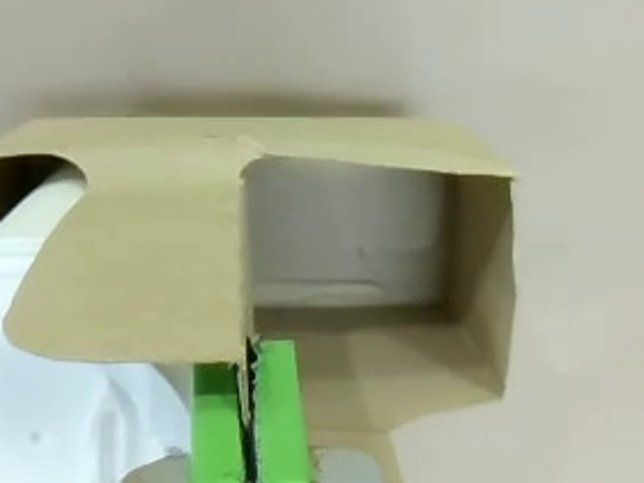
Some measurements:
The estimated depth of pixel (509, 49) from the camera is 0.392 m.
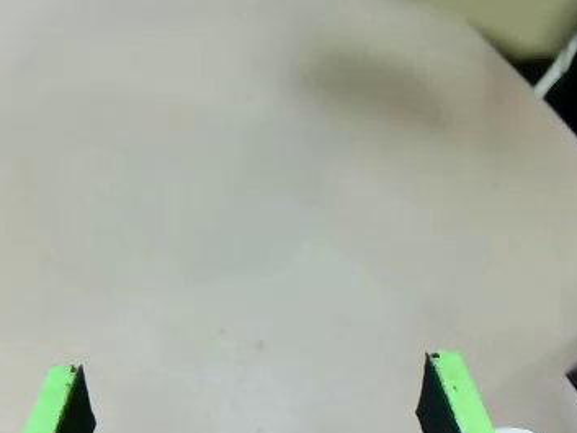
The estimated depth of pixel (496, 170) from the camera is 0.436 m.
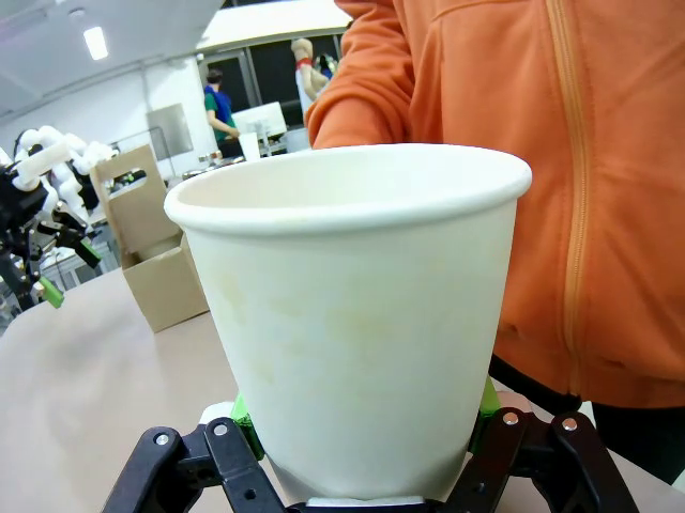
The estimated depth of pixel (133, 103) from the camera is 5.181 m.
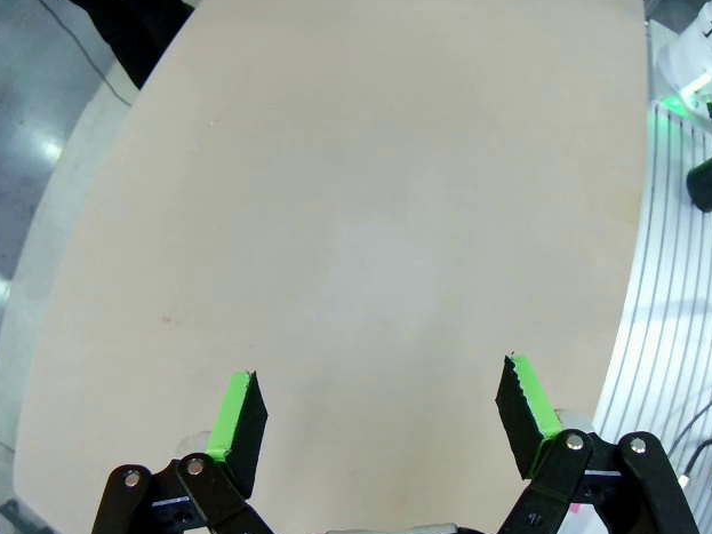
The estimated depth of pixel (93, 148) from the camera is 1.467 m.
